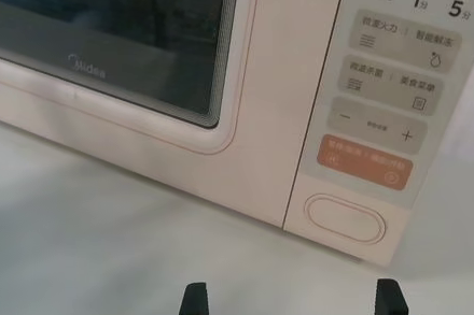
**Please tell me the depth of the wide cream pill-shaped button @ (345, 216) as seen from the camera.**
approximately 29.4 cm

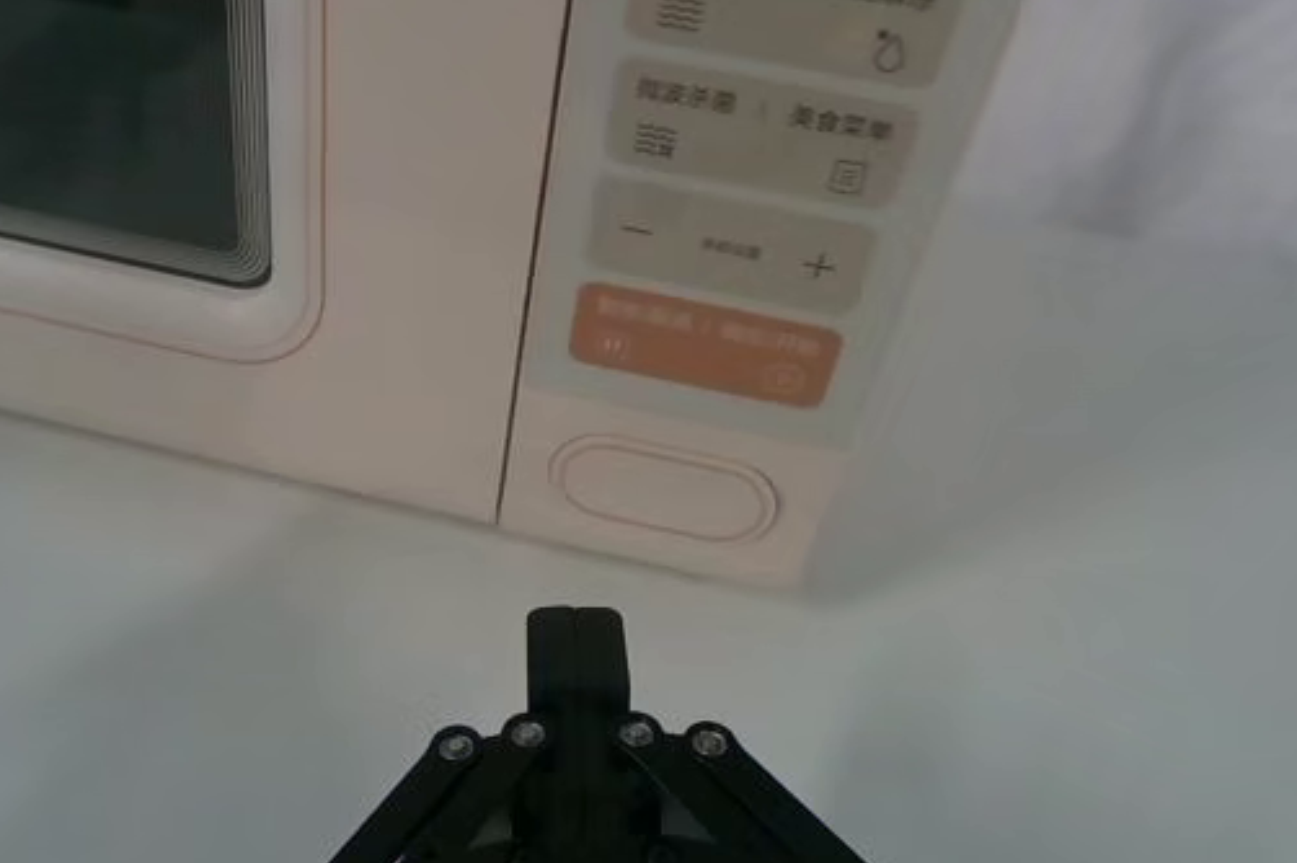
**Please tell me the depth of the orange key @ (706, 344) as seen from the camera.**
approximately 23.1 cm

